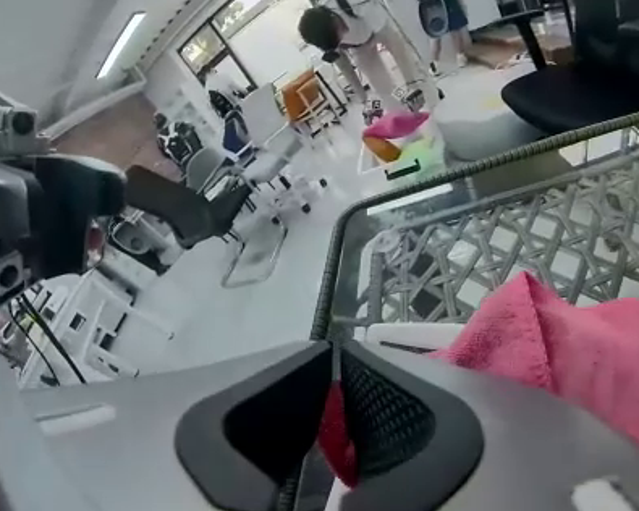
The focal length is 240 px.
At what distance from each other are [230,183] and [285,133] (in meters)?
0.68

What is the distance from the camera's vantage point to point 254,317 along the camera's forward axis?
1.35 meters

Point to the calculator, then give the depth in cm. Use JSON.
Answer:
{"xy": [402, 342], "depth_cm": 13.7}

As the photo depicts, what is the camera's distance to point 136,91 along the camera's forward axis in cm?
326.4

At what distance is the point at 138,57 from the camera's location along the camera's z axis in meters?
2.86

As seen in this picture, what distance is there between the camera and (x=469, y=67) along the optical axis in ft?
6.06

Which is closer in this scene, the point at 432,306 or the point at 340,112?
the point at 432,306

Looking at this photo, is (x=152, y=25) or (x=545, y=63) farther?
(x=152, y=25)

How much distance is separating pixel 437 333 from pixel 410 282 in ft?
0.32

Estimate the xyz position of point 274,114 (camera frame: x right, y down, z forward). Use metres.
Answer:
(-0.335, -0.982, 1.518)

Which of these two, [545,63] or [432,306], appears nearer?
[432,306]

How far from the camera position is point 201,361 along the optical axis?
1337 mm

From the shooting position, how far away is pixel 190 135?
2.27m

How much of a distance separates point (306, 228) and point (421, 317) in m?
1.50

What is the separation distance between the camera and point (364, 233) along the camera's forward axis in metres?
0.28

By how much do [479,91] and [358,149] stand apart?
115.6 centimetres

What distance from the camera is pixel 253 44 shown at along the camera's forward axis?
3074 millimetres

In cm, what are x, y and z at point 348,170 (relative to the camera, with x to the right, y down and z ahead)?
(23.6, -69.9, 190.2)
